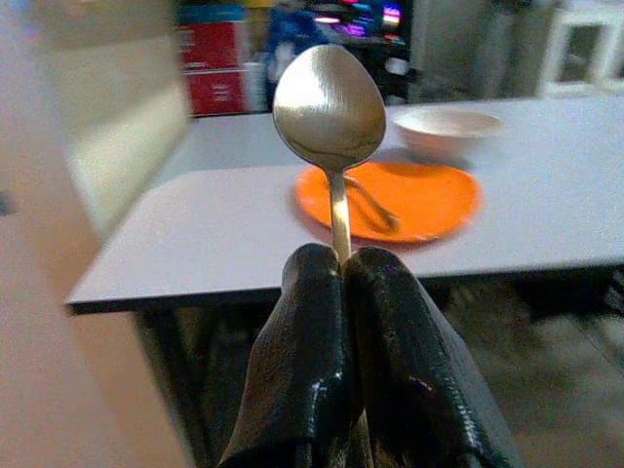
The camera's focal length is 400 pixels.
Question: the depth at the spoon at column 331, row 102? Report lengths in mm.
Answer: 136 mm

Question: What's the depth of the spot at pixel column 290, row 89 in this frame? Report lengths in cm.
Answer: 13.9 cm

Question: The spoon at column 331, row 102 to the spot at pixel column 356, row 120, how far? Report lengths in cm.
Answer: 1.1 cm

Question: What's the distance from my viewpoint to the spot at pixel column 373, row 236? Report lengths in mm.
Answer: 383 mm

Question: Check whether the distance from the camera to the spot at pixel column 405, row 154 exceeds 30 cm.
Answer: yes

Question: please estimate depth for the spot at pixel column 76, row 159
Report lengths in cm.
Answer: 44.4 cm

